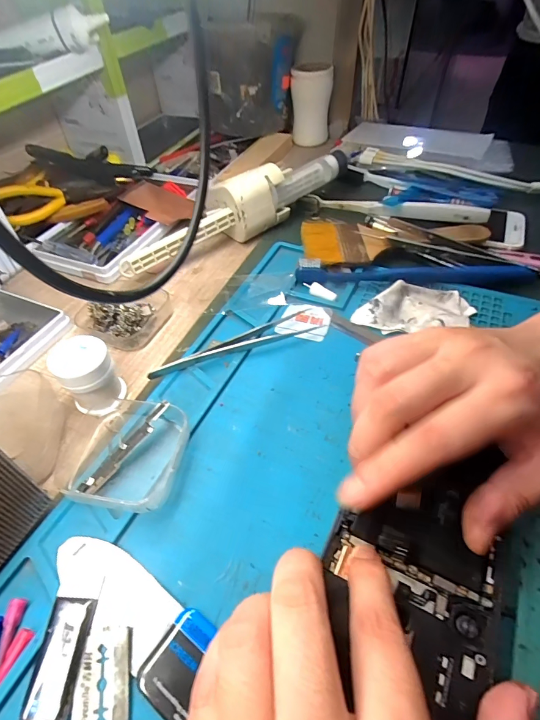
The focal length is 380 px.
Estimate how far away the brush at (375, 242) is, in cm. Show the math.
Edges: (300, 232), (485, 240)
Physical size parallel to the image plane ≈ 16.7 cm
Apparent size = √((485 - 300)² + (240 - 232)²) = 185 px
Depth = focal length · physical size / apparent size = 380 · 16.7 / 185 = 34.3 cm
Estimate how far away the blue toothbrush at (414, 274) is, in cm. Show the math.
Edges: (295, 276), (535, 276)
Physical size parallel to the image plane ≈ 19.8 cm
Apparent size = 535 - 295 = 240 px
Depth = focal length · physical size / apparent size = 380 · 19.8 / 240 = 31.4 cm
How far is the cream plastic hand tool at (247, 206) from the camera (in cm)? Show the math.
Edges: (124, 260), (343, 172)
Physical size parallel to the image plane ≈ 22.8 cm
Apparent size = √((343 - 124)² + (260 - 172)²) = 236 px
Depth = focal length · physical size / apparent size = 380 · 22.8 / 236 = 36.7 cm
